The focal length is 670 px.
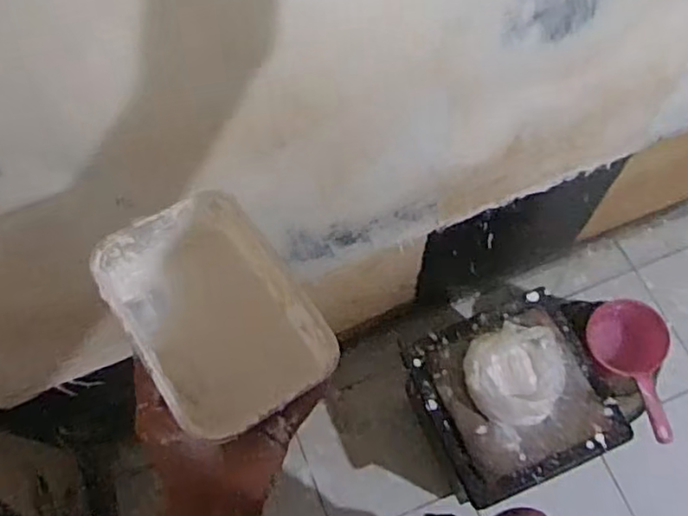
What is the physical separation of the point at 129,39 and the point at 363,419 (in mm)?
1081

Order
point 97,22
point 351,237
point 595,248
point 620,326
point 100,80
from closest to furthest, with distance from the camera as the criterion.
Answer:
point 97,22 → point 100,80 → point 351,237 → point 620,326 → point 595,248

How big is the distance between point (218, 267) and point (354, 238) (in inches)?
21.43

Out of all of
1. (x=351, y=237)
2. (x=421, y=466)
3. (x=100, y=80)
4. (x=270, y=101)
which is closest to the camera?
(x=100, y=80)

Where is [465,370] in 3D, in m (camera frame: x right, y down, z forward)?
(0.200, 0.185, 1.119)

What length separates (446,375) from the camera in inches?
44.42

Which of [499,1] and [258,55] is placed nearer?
[258,55]

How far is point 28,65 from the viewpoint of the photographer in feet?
1.76

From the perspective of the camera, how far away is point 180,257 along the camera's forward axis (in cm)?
50.2

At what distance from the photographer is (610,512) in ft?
4.53

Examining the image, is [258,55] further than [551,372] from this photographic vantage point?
No

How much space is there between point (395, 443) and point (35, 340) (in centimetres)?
76.9

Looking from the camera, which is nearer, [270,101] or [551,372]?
[270,101]

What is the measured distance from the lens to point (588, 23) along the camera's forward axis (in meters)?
0.79

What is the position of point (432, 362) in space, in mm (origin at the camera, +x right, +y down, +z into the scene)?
(149, 176, 1141)

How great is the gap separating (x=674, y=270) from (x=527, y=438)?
28.08 inches

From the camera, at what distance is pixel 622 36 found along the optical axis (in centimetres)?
85.9

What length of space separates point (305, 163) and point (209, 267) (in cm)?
32.5

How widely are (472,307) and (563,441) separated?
1.737ft

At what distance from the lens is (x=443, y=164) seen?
95.6 centimetres

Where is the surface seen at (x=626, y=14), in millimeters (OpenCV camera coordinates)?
(337, -290, 812)

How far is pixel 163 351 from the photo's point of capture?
0.48 m

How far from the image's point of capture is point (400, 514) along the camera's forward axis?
142.0 cm
